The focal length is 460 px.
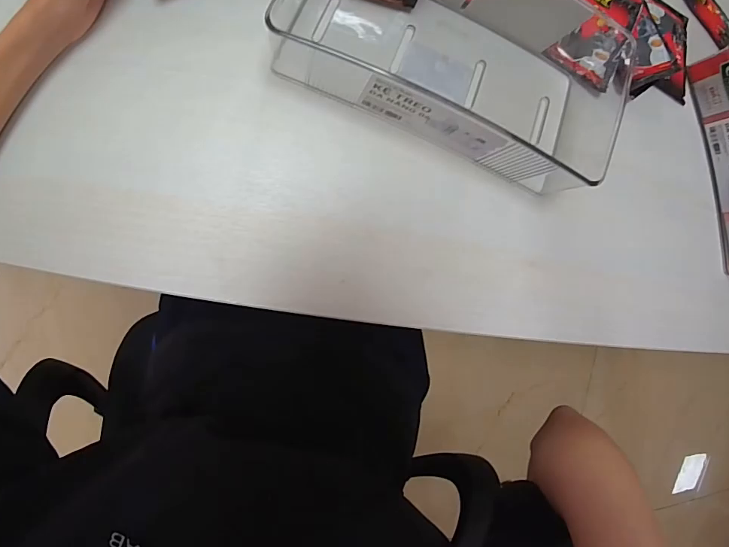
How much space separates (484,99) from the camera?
0.297 metres

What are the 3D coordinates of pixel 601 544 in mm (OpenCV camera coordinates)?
(124, 137, 184)

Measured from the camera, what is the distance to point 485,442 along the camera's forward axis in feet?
3.459

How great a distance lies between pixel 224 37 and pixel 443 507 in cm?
59.2

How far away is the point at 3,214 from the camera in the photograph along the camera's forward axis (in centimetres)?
23.6

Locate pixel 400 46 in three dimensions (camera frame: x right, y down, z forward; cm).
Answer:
(2.7, -15.2, 28.5)

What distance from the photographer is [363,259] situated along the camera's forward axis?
0.944 feet

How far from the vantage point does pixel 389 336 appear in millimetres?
523

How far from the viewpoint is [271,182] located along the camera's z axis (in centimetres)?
27.5

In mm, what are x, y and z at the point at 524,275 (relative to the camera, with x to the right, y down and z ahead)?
(112, 2, 312)

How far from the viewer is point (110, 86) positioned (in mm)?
251

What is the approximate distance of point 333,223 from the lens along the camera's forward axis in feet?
0.928

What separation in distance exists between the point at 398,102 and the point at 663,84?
279mm

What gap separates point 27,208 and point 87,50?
11.5 cm

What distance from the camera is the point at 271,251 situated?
0.276 metres

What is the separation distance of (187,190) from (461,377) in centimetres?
97.0

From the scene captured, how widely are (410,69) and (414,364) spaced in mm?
376
